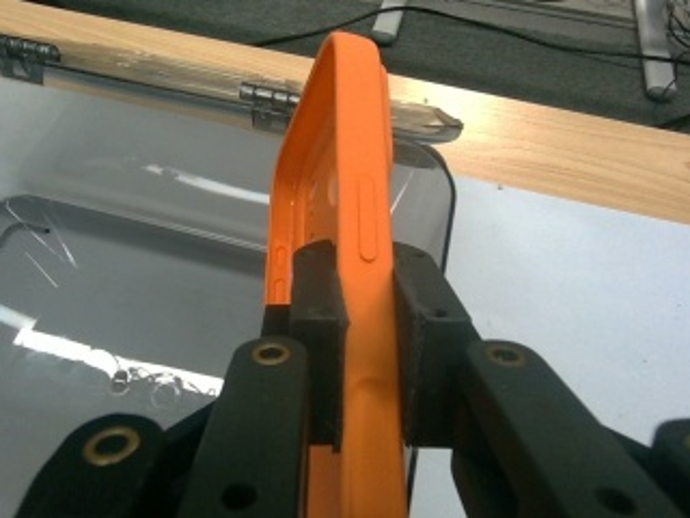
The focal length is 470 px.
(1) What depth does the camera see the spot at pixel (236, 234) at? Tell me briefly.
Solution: It's roughly 249 millimeters from the lens.
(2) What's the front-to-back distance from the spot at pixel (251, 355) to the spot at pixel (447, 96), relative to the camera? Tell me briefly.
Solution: 269 millimeters, approximately.
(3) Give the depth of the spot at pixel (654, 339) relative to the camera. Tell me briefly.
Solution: About 237 millimeters.
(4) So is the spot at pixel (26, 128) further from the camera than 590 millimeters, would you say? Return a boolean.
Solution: False
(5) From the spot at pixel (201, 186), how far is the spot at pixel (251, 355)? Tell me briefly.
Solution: Roughly 213 millimeters.
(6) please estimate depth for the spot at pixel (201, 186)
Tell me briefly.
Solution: It's roughly 262 millimeters from the lens.
